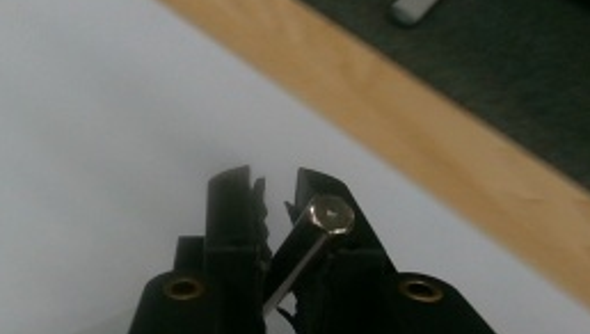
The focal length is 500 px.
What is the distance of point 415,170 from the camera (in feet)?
0.727

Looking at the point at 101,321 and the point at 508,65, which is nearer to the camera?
the point at 101,321

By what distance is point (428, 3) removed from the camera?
1.281 metres

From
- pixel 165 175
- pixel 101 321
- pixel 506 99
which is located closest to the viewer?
pixel 101 321

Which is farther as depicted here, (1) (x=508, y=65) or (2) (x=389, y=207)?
(1) (x=508, y=65)

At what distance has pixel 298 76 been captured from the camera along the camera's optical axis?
9.06 inches

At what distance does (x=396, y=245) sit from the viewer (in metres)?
0.177

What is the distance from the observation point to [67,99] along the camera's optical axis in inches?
6.55

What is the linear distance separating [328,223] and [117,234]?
8.9 cm

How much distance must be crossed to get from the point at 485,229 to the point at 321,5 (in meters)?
1.095

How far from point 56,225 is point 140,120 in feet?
0.158

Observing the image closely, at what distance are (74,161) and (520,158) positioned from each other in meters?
0.194

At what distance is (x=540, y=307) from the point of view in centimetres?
18.2

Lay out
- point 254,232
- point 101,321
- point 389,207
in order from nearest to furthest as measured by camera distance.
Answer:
1. point 254,232
2. point 101,321
3. point 389,207

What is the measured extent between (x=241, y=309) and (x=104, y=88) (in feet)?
0.408

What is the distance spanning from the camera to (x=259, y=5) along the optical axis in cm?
24.5

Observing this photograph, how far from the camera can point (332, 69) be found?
0.781ft

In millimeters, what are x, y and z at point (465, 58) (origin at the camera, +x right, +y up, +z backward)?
(401, 259, -1273)

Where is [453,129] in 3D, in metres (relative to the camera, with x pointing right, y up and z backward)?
(0.071, 0.017, -0.240)

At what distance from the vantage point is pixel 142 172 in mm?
161

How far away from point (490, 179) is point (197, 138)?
5.23 inches

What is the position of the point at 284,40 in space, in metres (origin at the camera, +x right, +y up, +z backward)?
(-0.006, 0.060, -0.239)

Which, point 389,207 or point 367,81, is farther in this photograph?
point 367,81
